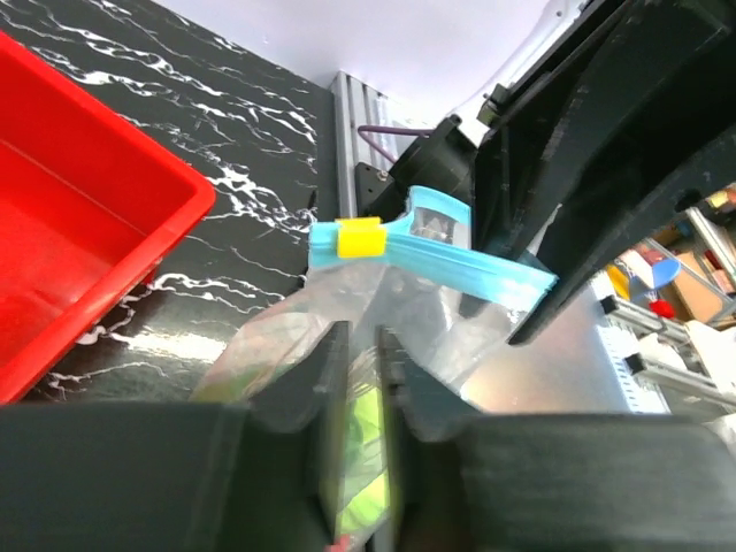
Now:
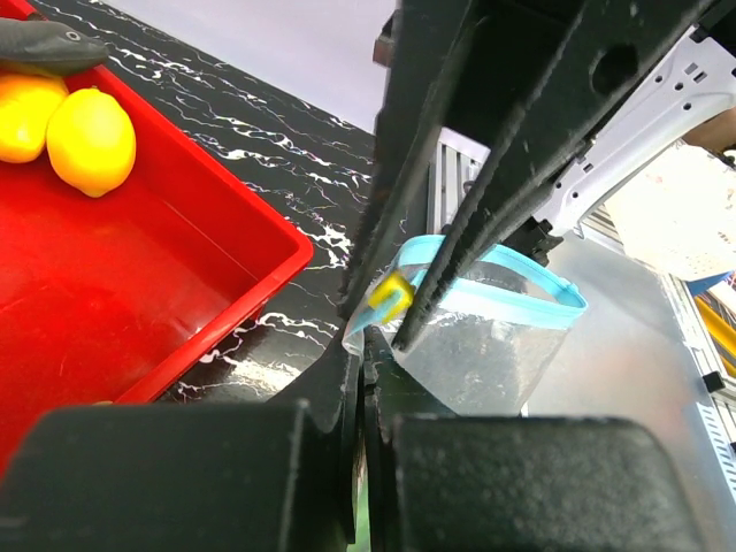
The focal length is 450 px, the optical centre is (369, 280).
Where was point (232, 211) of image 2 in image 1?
[100, 147]
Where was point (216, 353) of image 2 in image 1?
[101, 331]
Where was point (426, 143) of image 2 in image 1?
moved
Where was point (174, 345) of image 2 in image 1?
[37, 326]
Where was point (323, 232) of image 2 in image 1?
[222, 175]
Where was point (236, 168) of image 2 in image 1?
[100, 95]
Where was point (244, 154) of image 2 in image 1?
[108, 78]
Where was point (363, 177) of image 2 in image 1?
[263, 110]
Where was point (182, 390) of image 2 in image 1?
[57, 383]
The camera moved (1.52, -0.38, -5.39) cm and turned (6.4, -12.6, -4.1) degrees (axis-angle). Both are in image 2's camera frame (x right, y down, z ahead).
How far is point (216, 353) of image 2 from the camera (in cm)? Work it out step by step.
In image 1: (101, 331)
Lens distortion: small
With the camera's turn undone = (101, 331) rotated by (-6.4, 12.6, 4.1) degrees = (214, 361)
Parallax in y = 361 - 353 = 8 px, too small to triangulate
Depth by eye ~ 38.5 cm
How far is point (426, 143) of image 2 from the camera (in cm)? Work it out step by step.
In image 1: it moved, so can't triangulate
Depth by eye ~ 10.6 cm
